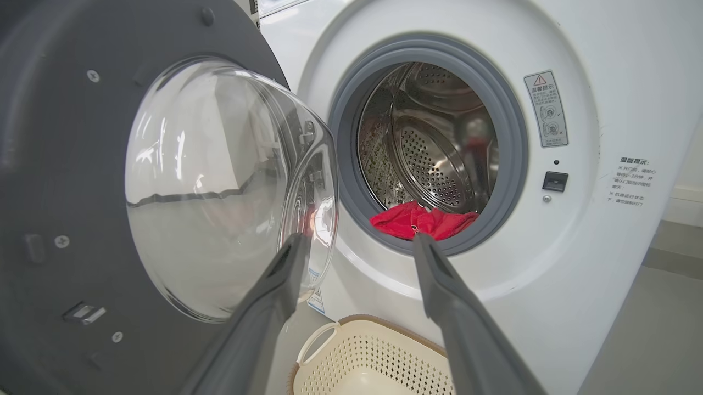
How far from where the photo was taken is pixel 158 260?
220mm

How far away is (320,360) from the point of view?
53.1 centimetres

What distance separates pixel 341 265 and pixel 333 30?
44.2 centimetres

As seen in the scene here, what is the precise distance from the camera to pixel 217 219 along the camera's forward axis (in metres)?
0.254

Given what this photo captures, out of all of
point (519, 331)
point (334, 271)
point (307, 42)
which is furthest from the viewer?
point (334, 271)

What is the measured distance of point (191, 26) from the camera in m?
0.245

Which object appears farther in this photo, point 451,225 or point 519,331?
point 451,225

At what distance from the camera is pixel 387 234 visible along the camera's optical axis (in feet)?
1.668

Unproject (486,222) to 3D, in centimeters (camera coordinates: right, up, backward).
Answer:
(19.1, -0.6, -37.4)

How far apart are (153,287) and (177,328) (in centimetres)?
4.6

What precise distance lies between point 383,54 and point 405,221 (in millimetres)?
284

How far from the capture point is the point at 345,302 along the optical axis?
0.652 m

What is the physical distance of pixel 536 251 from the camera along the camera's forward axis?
1.139ft

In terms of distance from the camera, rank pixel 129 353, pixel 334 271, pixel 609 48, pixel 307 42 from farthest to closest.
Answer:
pixel 334 271 > pixel 307 42 > pixel 609 48 > pixel 129 353

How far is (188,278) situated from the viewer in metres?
0.240

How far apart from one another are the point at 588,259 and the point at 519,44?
25.2 cm

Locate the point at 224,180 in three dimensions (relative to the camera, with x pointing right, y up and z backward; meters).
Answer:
(-0.120, 0.037, -0.257)

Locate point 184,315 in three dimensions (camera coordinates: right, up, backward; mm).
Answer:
(-149, -88, -241)

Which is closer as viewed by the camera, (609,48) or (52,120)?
(52,120)

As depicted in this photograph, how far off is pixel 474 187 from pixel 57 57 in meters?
0.774

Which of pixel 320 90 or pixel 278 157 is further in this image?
pixel 320 90

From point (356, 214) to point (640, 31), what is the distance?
0.434 m

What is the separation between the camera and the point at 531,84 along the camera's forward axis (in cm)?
29.0
